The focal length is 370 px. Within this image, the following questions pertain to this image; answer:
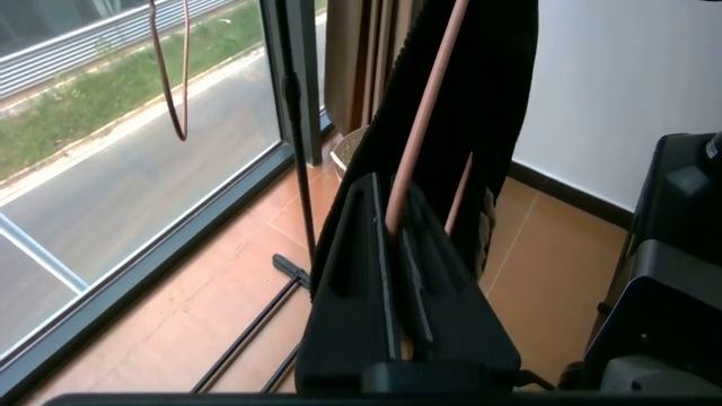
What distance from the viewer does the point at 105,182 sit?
3.485 ft

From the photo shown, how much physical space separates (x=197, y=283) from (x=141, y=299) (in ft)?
0.568

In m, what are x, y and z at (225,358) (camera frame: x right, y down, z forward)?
(-0.379, 0.443, 1.045)

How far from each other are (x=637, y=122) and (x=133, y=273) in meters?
1.660

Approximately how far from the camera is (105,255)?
46.41 inches

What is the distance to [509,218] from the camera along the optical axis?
1.390 metres

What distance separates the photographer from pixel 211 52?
112.9 cm

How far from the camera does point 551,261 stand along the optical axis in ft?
4.205

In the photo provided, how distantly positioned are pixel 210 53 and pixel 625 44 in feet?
3.952

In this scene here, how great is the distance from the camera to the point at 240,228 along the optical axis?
134.0 cm

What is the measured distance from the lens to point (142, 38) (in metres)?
0.955

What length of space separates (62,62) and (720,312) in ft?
3.973

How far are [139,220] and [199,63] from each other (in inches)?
21.68

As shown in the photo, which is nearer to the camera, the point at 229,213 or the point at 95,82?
the point at 95,82

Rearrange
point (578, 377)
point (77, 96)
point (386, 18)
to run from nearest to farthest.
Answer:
point (578, 377) < point (77, 96) < point (386, 18)

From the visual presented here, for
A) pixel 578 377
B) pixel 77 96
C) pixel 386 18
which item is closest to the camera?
pixel 578 377

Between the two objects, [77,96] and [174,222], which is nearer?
[77,96]

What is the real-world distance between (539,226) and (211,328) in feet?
3.914

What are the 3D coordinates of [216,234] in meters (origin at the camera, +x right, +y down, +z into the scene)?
(-0.511, 0.111, 1.322)

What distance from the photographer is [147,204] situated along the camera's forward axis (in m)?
1.216

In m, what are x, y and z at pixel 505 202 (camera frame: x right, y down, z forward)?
(0.583, -0.004, 1.444)

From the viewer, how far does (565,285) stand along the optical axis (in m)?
1.225
